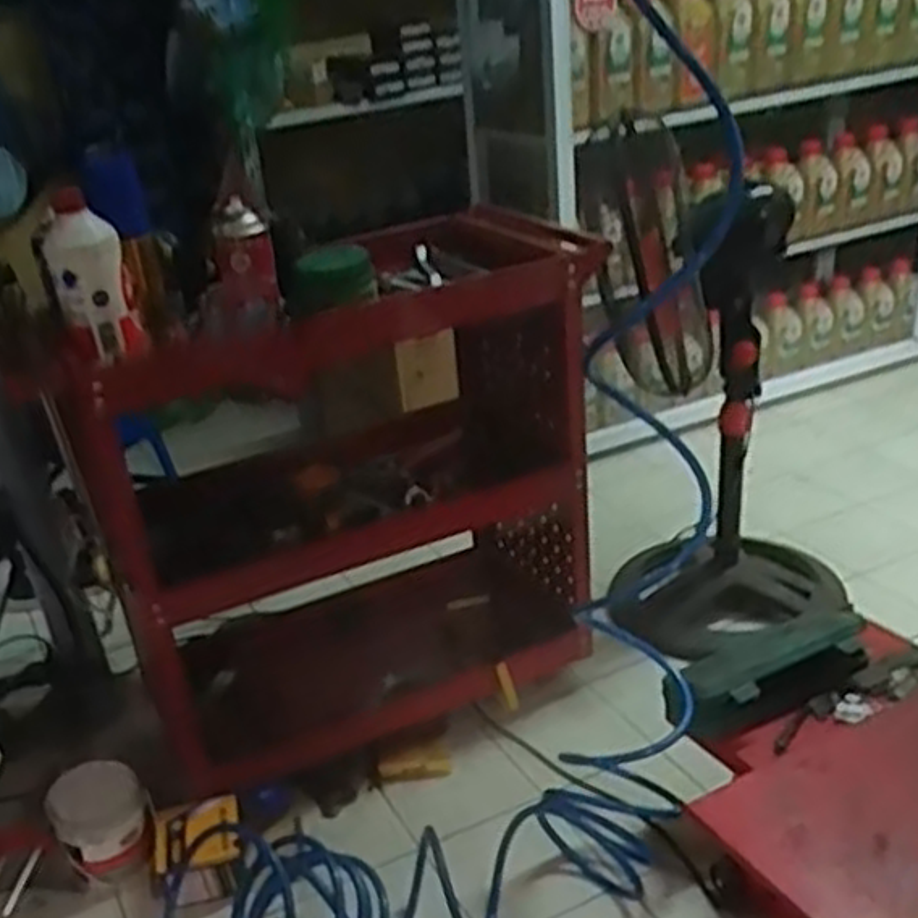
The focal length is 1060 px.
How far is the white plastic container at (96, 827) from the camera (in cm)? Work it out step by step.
Endpoints: (96, 760), (96, 880)
Real size ≈ 16.5 cm
Size in the image = 880 - 760 = 120 px
Depth = focal length * real size / size in the image = 1060 * 16.5 / 120 = 145.8 cm
